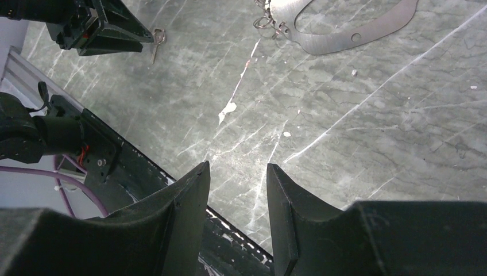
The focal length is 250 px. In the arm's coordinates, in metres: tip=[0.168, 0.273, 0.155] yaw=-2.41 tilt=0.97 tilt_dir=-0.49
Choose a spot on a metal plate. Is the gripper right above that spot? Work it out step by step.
Metal plate: pixel (319, 44)
Spot straight below the gripper: (300, 155)
Offset right in the image ≈ 0.022 m
Offset up in the image ≈ 0.120 m
Image right, in the arm's axes = (cos(yaw), sin(yaw)) = (cos(-2.41), sin(-2.41)) = (-0.744, -0.668)
Image up, in the arm's axes = (-sin(yaw), cos(yaw)) = (0.668, -0.744)
Move = offset right · image right + offset up · image up = 0.022 · (-0.744, -0.668) + 0.120 · (0.668, -0.744) = (0.064, -0.104) m
Goal = tip + move = (0.168, 0.273) + (0.064, -0.104) = (0.232, 0.169) m
Length of the move = √(0.064² + (-0.104)²) = 0.122 m
Lined up (within 0.02 m)? 0.122 ≥ 0.02, so no
